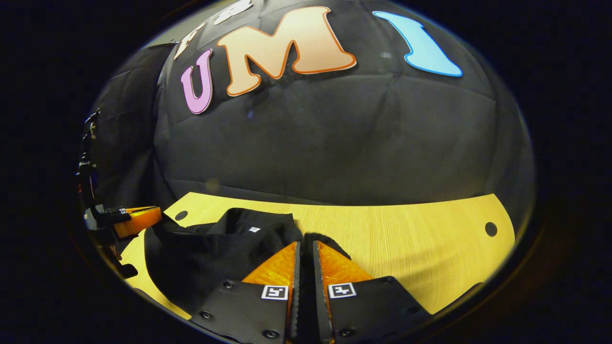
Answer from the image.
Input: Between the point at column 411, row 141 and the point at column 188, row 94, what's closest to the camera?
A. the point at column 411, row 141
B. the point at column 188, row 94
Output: A.
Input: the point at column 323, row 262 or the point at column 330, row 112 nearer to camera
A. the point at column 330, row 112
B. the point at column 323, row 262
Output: B.
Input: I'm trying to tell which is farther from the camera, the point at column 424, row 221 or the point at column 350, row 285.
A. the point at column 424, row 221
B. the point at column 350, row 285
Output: A.
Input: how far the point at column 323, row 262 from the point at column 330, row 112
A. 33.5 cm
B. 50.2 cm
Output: A.
